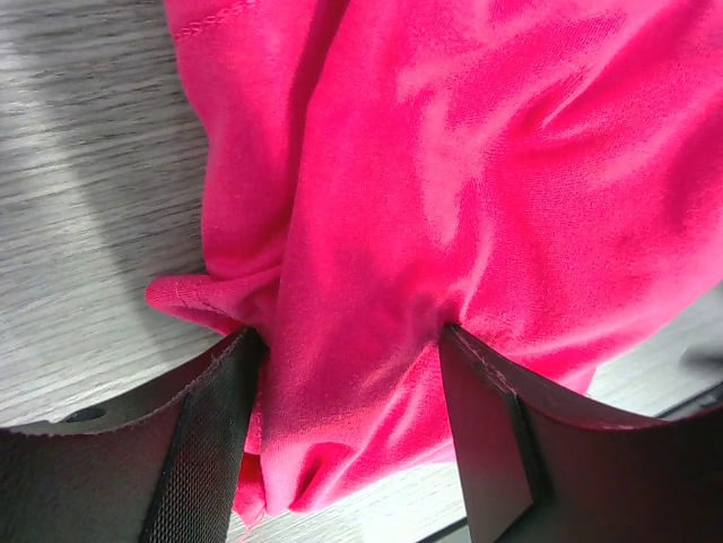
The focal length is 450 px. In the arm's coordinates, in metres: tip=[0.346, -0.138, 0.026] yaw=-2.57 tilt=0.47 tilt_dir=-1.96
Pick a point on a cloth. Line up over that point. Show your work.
Cloth: at (501, 169)
Where the gripper would land: (352, 328)
Offset right in the picture: about 0.040 m
Offset up in the picture: about 0.055 m
Picture right, in the arm's axes = (cos(yaw), sin(yaw)) = (cos(-2.57), sin(-2.57)) = (-0.841, -0.541)
Picture up, in the arm's axes = (-sin(yaw), cos(yaw)) = (0.541, -0.841)
Move = offset right * picture right + offset up * picture up = 0.040 * (-0.841, -0.541) + 0.055 * (0.541, -0.841) = (-0.004, -0.068) m
Target = tip + move = (0.346, -0.138) + (-0.004, -0.068) = (0.342, -0.206) m
Length of the move = sqrt((-0.004)^2 + (-0.068)^2) = 0.068 m
Lined up already (within 0.02 m)? 0.068 >= 0.02, so no
